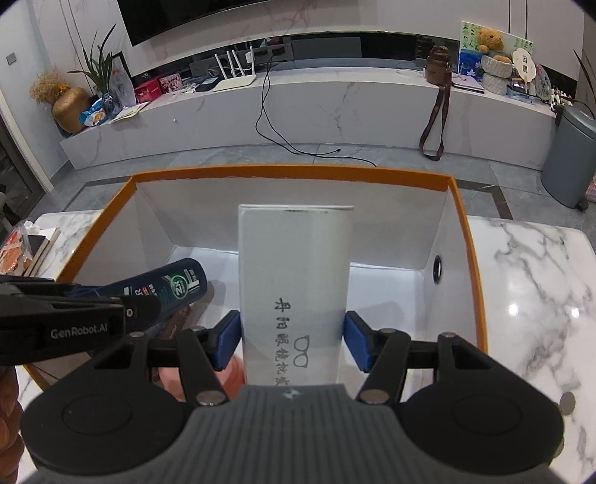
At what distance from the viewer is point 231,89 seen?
104.6 cm

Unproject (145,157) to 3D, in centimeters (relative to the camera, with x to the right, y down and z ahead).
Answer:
(-89.5, -56.8, 145.1)

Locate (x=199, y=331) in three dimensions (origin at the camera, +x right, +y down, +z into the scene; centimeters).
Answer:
(-3.5, 3.0, 9.8)

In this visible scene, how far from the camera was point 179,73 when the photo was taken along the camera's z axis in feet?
4.133

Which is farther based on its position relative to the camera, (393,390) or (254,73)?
(254,73)

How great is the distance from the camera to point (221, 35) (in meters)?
1.039

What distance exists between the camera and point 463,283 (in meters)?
0.137

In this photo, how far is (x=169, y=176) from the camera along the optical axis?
231 millimetres

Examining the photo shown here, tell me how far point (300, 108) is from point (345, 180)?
1.025m

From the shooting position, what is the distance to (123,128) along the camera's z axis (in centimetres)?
130.5

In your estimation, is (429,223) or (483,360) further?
(429,223)

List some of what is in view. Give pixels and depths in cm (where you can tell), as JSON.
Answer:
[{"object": "white router", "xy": [234, 80], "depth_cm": 110.8}, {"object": "dark screen", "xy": [194, 14]}, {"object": "grey bin", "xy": [570, 156]}, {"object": "long white marble ledge", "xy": [335, 108], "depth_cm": 102.6}, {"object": "grey tiled floor", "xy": [260, 156], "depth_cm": 118.5}, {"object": "brown bag", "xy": [438, 70], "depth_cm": 79.4}]

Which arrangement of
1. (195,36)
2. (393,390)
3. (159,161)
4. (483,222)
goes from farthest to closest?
(159,161), (195,36), (483,222), (393,390)

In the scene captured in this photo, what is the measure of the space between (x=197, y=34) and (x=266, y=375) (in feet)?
5.107

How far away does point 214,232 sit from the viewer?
0.281 metres

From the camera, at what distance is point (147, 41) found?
1.070m

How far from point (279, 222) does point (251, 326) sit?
0.156ft

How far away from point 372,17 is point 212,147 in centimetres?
100.9
